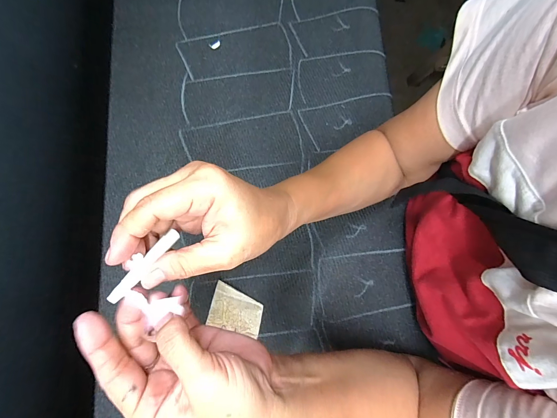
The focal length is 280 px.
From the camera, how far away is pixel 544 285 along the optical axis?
181mm

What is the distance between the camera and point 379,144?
12.01 inches

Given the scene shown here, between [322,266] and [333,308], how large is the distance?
5.3cm

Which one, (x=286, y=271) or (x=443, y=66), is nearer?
(x=286, y=271)

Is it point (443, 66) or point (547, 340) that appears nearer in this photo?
point (547, 340)

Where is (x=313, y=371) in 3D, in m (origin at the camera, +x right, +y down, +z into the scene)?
(0.027, 0.127, 0.217)

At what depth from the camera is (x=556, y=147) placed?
180mm

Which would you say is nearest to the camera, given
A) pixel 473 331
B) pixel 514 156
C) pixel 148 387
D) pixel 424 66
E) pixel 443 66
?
pixel 148 387

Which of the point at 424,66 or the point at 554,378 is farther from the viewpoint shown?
the point at 424,66

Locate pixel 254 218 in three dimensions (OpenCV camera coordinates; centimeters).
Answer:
(-1.5, 0.6, 17.9)

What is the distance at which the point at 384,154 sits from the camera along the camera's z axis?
297 mm

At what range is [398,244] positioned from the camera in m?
0.368

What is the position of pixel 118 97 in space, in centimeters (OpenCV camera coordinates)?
(-23.7, -16.5, 41.0)

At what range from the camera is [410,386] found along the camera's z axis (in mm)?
260

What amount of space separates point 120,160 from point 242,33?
26.8 centimetres

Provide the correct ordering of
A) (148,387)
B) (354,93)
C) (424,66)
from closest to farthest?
(148,387)
(354,93)
(424,66)

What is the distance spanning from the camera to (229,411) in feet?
0.493

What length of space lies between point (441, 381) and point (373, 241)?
0.160 metres

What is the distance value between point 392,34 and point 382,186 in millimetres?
1334

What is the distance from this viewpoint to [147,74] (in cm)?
41.4

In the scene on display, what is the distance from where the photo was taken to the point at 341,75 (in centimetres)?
41.7

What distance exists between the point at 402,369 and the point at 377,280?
0.108 metres
